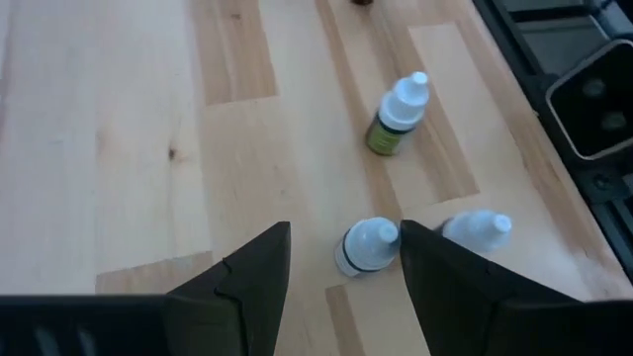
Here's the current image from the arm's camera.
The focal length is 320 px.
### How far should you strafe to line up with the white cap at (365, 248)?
right by 6mm

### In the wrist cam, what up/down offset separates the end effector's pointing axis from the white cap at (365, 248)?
down by 6mm

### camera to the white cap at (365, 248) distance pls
113mm

